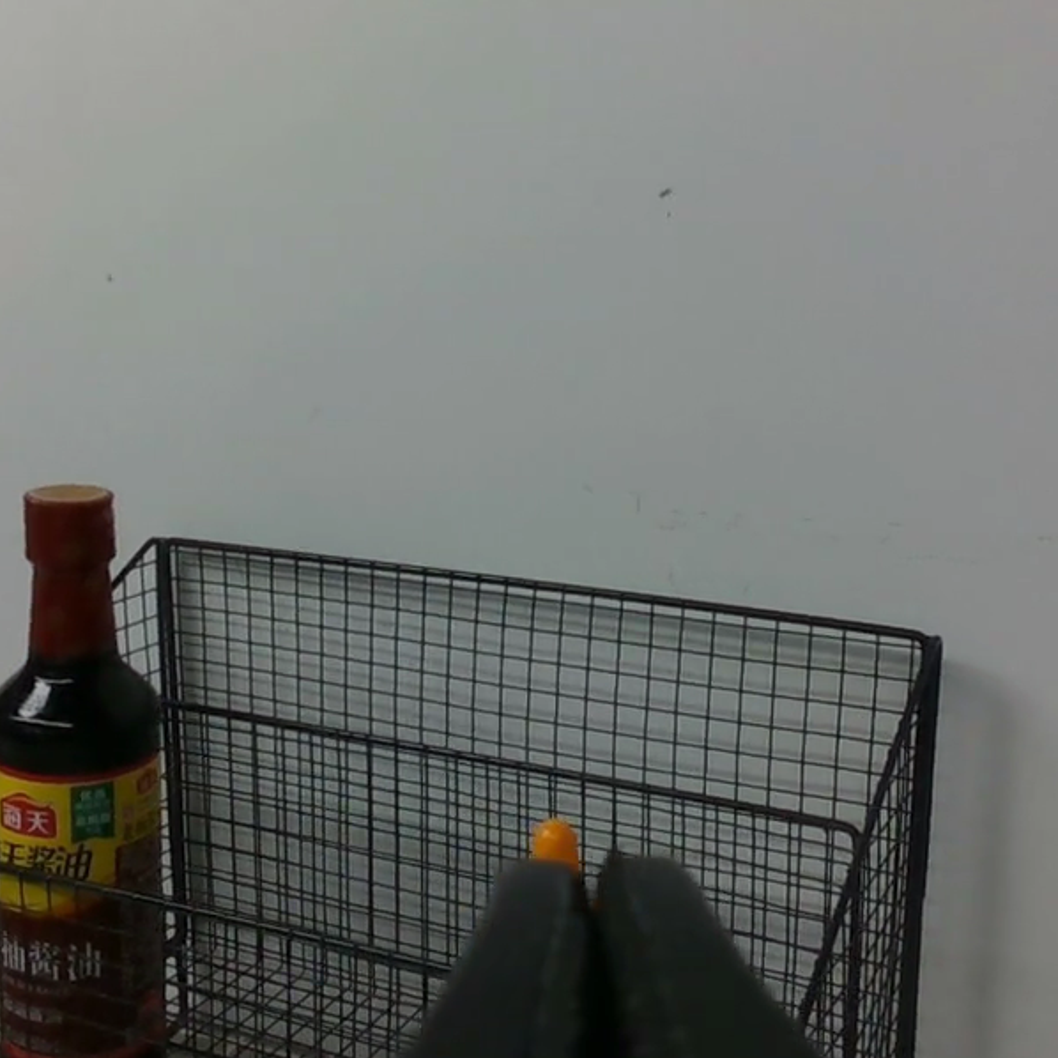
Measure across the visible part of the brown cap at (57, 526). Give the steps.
Physical size ~ 3.3 cm
Edge pixels: (25, 526), (112, 526)
Apparent size = 112 - 25 = 87 px
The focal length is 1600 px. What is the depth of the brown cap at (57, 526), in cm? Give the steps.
Distance from the camera = focal length * physical size / apparent size = 1600 * 3.3 / 87 = 60.7 cm
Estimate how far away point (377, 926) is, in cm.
75.2
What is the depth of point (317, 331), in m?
0.69
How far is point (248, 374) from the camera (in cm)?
71.3
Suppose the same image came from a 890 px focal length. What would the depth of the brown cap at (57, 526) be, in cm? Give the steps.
Distance from the camera = focal length * physical size / apparent size = 890 * 3.3 / 87 = 33.8 cm
